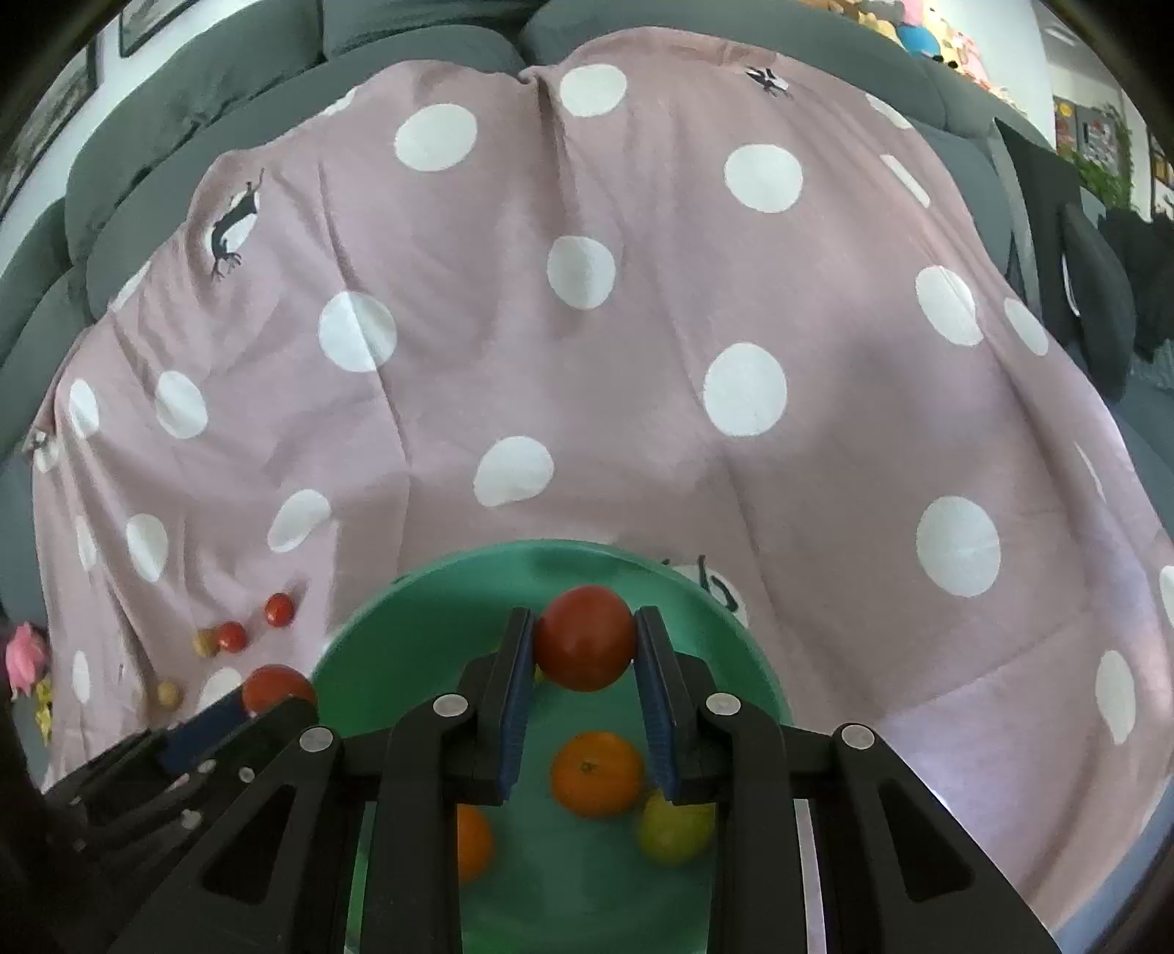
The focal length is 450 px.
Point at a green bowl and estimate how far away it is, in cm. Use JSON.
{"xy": [569, 886], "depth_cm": 15.1}
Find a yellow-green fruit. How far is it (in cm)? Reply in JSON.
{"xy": [674, 833], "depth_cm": 14.3}
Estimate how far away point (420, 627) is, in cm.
21.0
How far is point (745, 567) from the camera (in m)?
0.28
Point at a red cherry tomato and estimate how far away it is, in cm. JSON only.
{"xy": [585, 637], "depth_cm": 10.6}
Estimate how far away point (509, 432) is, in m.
0.38
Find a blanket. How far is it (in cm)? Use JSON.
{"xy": [662, 293], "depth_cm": 33.2}
